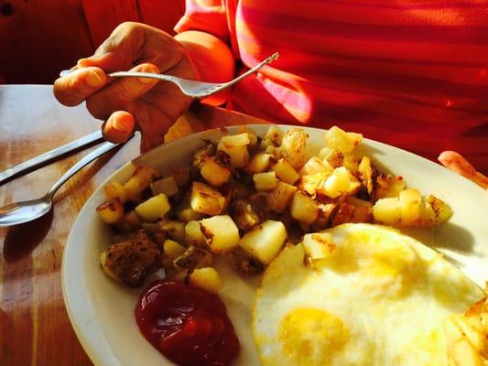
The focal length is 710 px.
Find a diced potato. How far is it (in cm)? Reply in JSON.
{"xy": [131, 259], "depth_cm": 38.4}
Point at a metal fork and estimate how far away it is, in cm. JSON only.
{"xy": [188, 83], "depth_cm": 44.7}
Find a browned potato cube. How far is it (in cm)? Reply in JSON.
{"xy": [367, 175], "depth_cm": 43.7}
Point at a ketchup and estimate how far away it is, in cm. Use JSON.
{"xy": [187, 324], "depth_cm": 36.0}
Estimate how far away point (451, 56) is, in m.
0.470
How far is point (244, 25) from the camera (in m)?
0.525
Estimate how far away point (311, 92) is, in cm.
52.1
